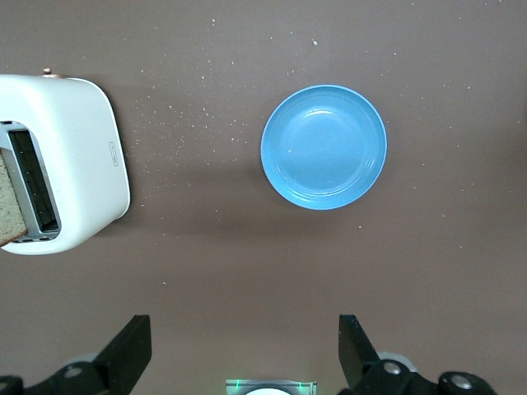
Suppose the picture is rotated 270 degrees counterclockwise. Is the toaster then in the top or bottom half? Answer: top
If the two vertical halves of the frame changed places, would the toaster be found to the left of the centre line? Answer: no
